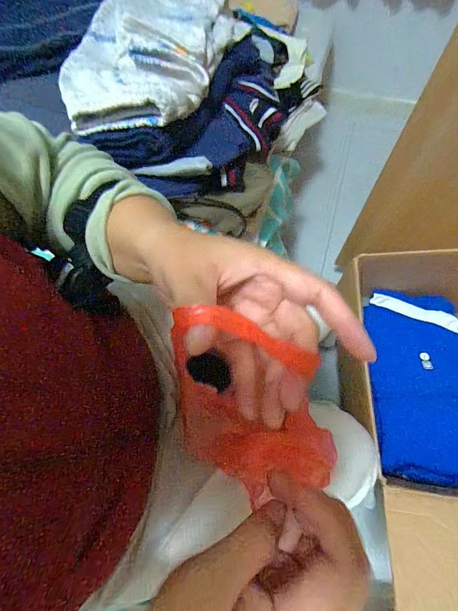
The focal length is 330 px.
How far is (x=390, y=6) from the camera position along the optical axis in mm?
896

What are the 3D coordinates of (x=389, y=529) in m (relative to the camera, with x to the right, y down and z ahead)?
(0.225, 0.307, 0.477)

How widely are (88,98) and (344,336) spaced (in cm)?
38.6

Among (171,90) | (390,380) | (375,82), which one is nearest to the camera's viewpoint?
(171,90)

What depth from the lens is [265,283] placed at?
0.653ft

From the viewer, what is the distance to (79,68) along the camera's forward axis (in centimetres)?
37.7

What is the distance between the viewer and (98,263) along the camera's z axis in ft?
0.91

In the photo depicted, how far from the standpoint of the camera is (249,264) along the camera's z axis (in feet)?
0.63

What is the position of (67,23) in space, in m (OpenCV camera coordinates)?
(-0.256, -0.448, 0.487)

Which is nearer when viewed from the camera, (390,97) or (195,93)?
(195,93)

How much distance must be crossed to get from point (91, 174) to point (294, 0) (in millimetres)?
1162

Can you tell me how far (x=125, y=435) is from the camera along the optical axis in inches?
15.58

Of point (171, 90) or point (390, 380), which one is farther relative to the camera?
point (390, 380)

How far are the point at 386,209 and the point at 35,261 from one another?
665 millimetres

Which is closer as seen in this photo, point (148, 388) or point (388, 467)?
point (148, 388)

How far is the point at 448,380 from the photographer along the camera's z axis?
27.27 inches

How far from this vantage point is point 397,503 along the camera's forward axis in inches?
19.20

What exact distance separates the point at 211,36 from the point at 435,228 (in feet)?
1.86

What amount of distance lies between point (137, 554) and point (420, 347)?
66.6cm

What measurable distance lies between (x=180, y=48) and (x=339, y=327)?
1.346 feet

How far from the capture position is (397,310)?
0.77 meters

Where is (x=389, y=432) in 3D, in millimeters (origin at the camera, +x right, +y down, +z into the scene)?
(323, 249, 666)

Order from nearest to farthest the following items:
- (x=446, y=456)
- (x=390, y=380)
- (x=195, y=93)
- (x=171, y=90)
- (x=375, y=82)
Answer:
(x=171, y=90)
(x=195, y=93)
(x=446, y=456)
(x=390, y=380)
(x=375, y=82)
